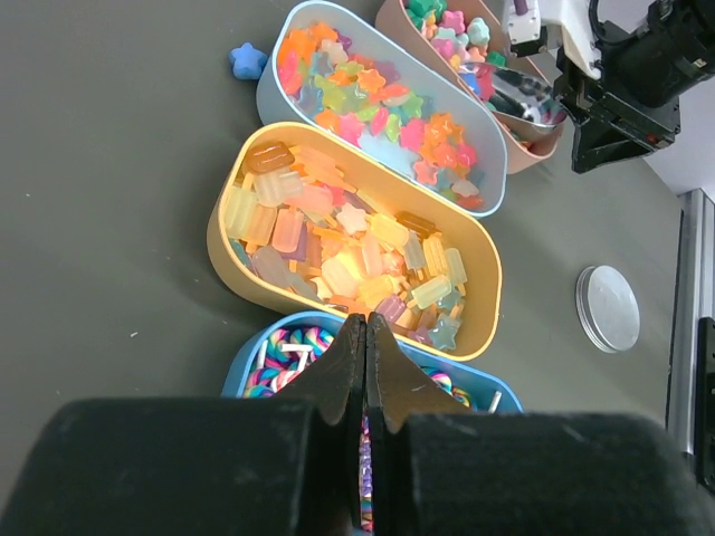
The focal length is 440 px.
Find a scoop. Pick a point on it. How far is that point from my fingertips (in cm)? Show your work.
Where the fingertips would meet: pixel (365, 325), depth ≈ 14.9 cm
Scoop: pixel (527, 108), depth ≈ 37.5 cm
Ahead = object depth - fingertip depth = 37.5 - 14.9 = 22.6 cm
Right of the fingertips ≈ 14.2 cm
Down from the fingertips ≈ -15.8 cm
Distance = √(ahead² + right² + down²) = √(22.6² + 14.2² + (-15.8)²) = 31.0 cm
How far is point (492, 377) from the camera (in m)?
0.274
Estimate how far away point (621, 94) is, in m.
0.308
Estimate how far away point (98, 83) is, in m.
0.240
